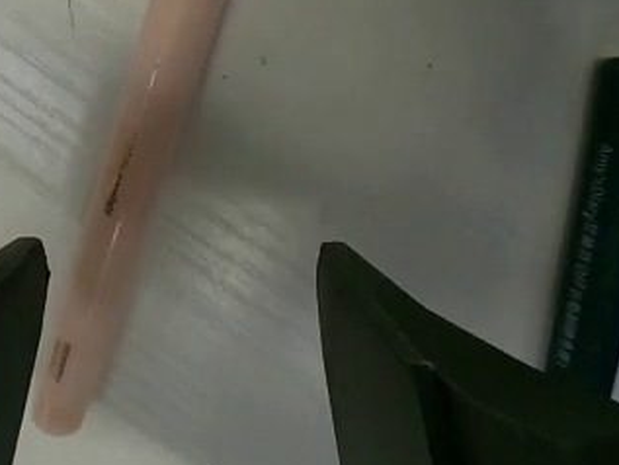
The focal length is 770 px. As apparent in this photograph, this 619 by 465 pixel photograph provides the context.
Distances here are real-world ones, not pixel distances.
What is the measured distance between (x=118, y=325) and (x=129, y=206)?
30 mm

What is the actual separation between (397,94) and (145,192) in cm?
5.4

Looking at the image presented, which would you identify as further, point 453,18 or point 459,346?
point 453,18

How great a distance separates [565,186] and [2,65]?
113 millimetres

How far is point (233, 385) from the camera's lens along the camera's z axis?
180 millimetres

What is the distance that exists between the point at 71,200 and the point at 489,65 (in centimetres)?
8.7

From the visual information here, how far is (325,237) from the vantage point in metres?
0.162

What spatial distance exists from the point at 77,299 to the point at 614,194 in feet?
0.363

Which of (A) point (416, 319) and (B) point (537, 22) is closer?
(A) point (416, 319)

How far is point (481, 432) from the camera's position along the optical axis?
6.5cm

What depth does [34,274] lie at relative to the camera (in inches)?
5.38

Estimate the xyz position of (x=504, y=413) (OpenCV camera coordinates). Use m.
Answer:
(0.017, 0.016, 0.072)

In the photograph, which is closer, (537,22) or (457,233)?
(537,22)

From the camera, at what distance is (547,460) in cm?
5.2

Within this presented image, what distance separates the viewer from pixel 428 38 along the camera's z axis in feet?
0.468

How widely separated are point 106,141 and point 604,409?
0.105 m

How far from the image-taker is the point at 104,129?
0.149 m

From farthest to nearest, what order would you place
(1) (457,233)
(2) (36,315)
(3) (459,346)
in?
(1) (457,233) > (2) (36,315) > (3) (459,346)

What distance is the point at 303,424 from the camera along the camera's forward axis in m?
0.185

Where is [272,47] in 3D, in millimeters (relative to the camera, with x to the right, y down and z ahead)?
(-7, -35, 142)

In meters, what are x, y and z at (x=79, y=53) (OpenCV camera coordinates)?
(-0.044, -0.034, 0.141)

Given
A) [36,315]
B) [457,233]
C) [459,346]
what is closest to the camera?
[459,346]

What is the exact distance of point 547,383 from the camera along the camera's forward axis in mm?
87
